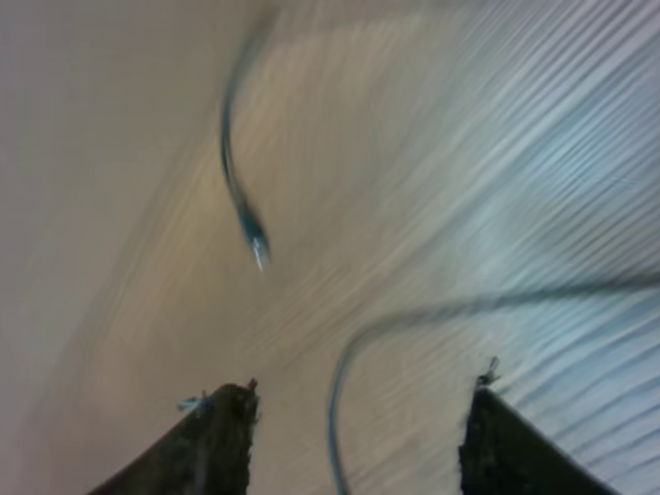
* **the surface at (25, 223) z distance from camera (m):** 0.553
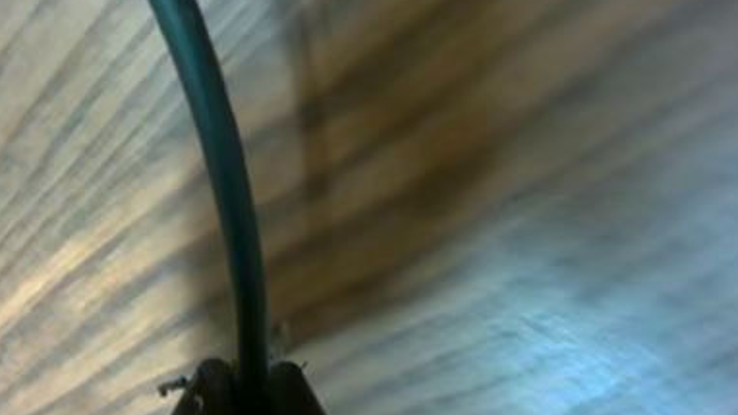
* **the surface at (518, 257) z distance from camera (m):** 0.096
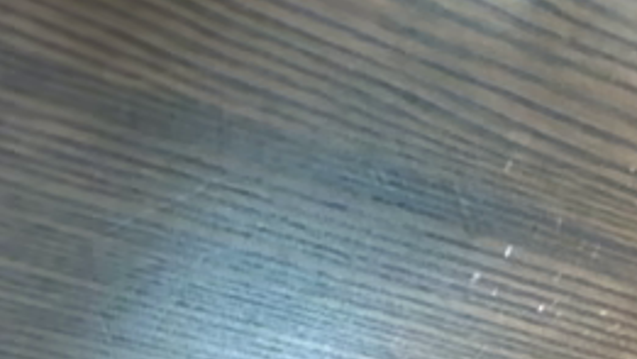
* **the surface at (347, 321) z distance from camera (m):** 0.203
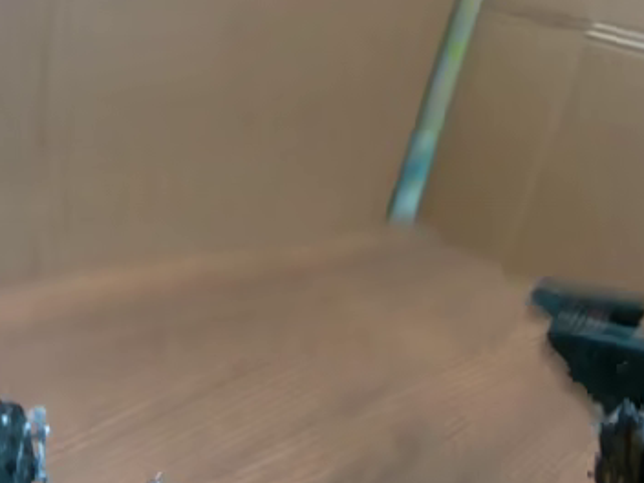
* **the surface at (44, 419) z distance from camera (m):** 0.534
